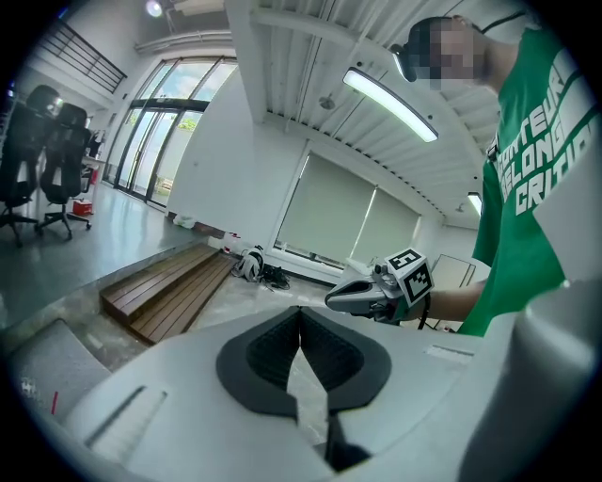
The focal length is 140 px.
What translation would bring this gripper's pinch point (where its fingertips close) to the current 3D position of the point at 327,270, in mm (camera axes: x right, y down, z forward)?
(623, 707, 2977)

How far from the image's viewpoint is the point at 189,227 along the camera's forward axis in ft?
7.73

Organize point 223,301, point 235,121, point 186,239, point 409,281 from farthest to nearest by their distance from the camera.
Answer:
point 235,121 > point 186,239 > point 223,301 > point 409,281

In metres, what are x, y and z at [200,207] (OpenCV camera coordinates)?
(-1.981, -0.586, 2.480)

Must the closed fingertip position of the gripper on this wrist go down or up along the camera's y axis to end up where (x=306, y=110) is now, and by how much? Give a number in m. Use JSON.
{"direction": "up", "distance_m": 2.230}

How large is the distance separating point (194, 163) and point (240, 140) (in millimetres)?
1060

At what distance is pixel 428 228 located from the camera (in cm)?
330.5

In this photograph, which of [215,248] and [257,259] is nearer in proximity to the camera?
[257,259]

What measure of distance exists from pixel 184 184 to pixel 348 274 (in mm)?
3621

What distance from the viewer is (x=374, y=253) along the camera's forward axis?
131.52 inches

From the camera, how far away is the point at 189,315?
3.049 feet

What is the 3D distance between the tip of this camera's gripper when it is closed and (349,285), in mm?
199

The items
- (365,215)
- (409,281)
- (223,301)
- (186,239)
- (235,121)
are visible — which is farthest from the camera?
(365,215)

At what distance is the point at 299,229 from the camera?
2.99 metres

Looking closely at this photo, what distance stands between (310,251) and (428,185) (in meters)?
3.15

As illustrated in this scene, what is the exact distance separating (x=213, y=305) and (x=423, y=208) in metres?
5.00

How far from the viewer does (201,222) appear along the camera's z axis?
8.290ft

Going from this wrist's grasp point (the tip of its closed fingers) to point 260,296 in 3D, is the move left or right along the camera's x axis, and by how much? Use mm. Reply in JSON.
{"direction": "left", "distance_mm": 560}

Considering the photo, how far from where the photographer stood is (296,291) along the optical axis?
240.7cm

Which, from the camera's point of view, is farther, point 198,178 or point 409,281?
point 198,178

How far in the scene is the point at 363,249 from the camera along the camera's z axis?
129.03 inches

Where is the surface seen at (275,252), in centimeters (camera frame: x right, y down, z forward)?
(-50.1, 32.8, 285.8)

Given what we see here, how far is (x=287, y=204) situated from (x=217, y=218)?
1.42m

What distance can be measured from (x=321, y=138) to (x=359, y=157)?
912 mm

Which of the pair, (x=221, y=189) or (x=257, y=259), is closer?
(x=257, y=259)

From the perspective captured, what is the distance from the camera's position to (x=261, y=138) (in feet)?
7.96

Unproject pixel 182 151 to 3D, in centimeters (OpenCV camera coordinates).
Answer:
(-279.0, -205.2, 250.2)
